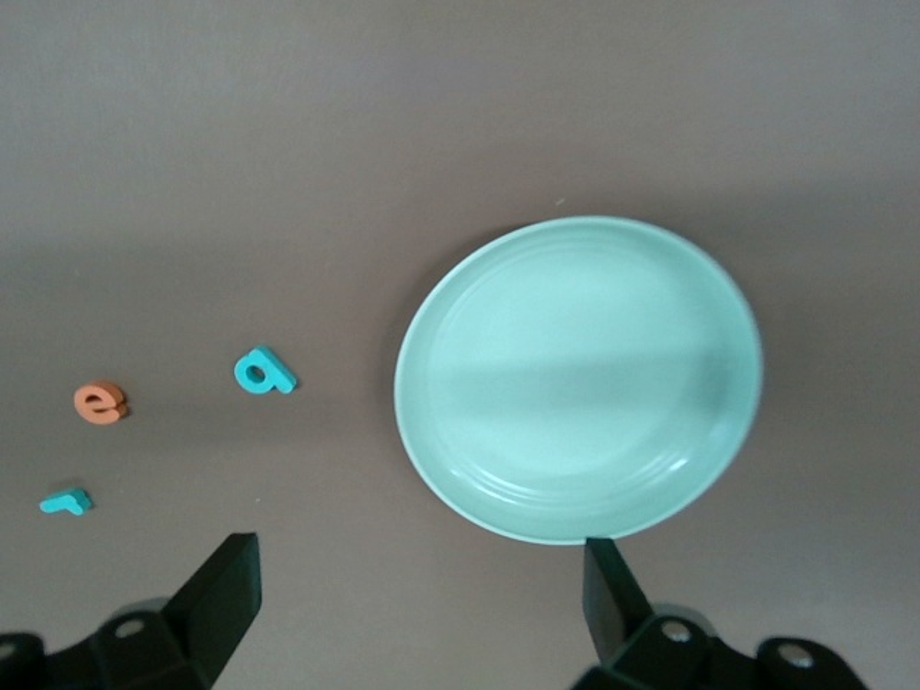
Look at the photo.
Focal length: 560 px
**What's the left-right separation from the fingertips to the blue plate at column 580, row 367?**
Close to 7.9 centimeters to the right.

**how far ahead along the gripper direction is the blue plate**
Looks like 16.1 centimeters.

**Determine the vertical component, in the gripper camera image, of the blue plate's offset from the gripper's pointing line.**
Nudge it 3.0 centimeters up.

